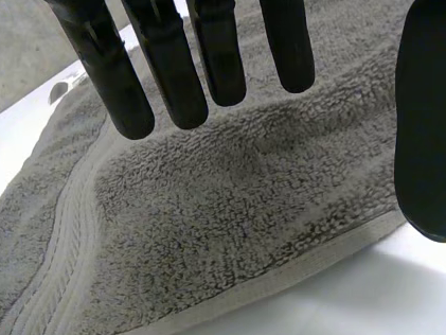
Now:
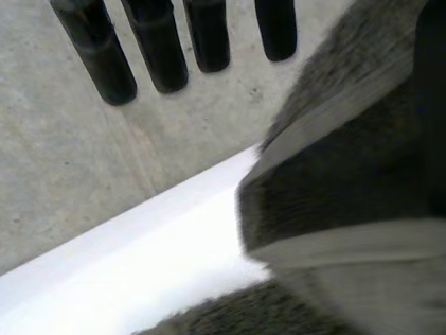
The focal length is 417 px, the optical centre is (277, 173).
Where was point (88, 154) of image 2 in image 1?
[6, 14]
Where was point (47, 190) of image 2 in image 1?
out of view
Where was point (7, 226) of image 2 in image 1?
out of view
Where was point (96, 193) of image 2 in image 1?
[27, 55]
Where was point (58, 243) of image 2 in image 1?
[2, 108]
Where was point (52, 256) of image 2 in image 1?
[2, 119]
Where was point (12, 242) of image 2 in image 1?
out of view
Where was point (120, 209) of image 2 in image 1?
[54, 70]
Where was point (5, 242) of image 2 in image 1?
out of view
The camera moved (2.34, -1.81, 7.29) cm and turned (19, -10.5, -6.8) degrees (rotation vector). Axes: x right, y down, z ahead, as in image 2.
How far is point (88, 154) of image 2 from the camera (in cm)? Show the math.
In image 1: (6, 14)
Lens distortion: small
With the camera's turn undone = (6, 14) rotated by (-19, 10.5, 6.8) degrees = (128, 145)
Shift in x = 128 − 88 = 40 px
Pixels from centre = 128 − 277 = -149 px
Depth = (focal length × move right − pixels from centre × move ahead) ÷ shift = (417 × 2.34 − (-149) × 7.29) ÷ 40 = (975.78 − (-1086.21)) ÷ 40 = 2061.99 ÷ 40 = 51.5 cm
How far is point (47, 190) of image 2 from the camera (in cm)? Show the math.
In image 1: out of view, so can't triangulate
Estimated depth ≈ 50.2 cm
